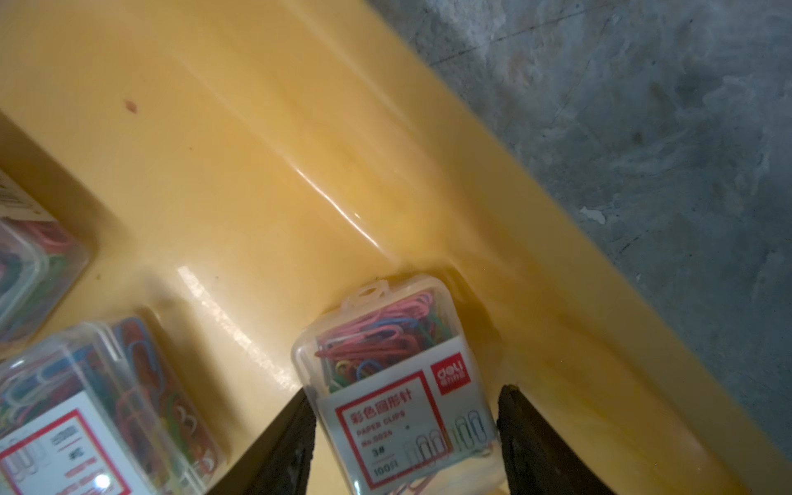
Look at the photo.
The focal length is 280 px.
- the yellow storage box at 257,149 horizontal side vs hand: Left
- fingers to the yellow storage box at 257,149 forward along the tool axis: 4.2 cm
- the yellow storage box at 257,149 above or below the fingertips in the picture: Above
